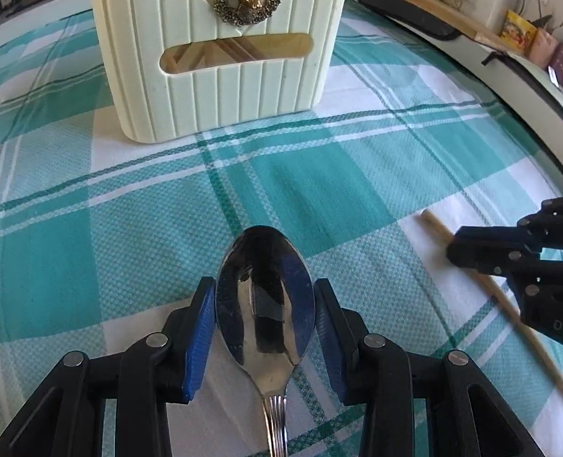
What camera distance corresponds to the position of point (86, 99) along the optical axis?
0.628 feet

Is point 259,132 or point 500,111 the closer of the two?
point 259,132

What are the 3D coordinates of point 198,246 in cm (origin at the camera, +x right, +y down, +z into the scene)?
(-4.0, 0.9, 13.7)

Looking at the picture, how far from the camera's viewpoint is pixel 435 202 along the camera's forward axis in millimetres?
178

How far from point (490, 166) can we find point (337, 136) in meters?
0.160

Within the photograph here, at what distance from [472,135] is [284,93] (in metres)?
0.202

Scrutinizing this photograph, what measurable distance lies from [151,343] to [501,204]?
25.7 centimetres

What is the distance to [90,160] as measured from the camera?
0.158m

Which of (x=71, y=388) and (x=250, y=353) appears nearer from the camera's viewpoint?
(x=71, y=388)

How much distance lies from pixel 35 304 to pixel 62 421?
0.323 ft

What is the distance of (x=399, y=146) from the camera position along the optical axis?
203mm

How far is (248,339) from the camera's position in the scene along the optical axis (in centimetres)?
10.3

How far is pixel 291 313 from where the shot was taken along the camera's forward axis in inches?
4.15

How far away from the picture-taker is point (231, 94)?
0.167m

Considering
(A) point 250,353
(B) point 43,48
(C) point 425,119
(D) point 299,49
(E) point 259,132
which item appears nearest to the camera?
(A) point 250,353

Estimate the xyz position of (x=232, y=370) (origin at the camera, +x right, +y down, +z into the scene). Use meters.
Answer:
(-0.020, 0.060, 0.109)

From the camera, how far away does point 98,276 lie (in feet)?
0.394

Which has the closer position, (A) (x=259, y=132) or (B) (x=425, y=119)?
(A) (x=259, y=132)

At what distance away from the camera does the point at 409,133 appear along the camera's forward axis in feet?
0.709

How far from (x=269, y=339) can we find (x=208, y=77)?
144mm

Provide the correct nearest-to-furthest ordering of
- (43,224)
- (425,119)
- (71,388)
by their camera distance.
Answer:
(71,388) < (43,224) < (425,119)

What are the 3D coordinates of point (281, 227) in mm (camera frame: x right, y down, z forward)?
(0, -1, 150)

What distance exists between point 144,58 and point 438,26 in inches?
18.18
